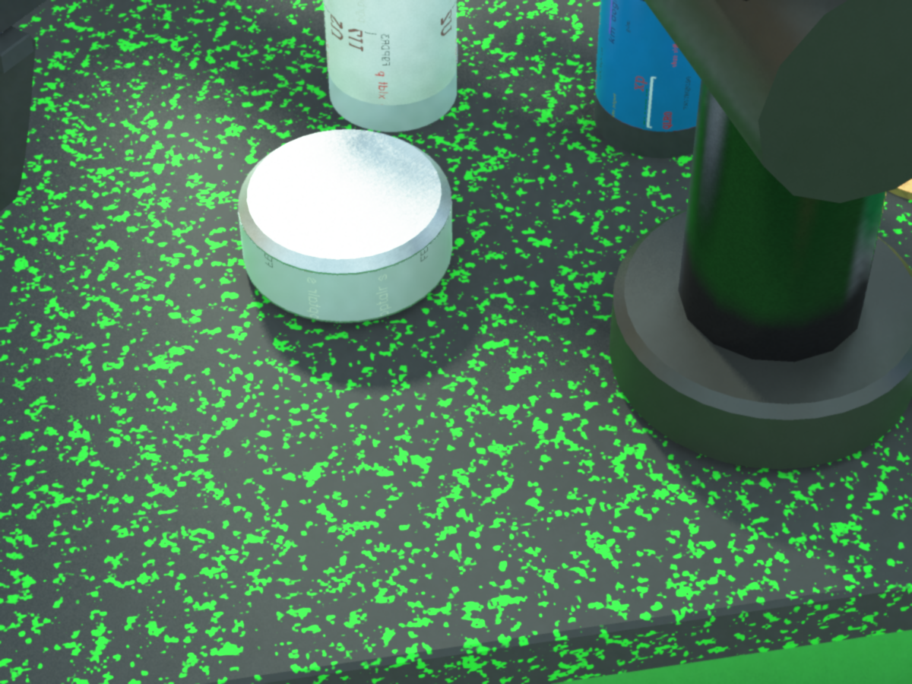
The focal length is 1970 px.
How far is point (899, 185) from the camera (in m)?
0.64
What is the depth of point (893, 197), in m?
0.83
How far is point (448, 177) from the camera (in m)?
0.84
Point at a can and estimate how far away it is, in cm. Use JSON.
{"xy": [346, 226], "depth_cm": 76.6}
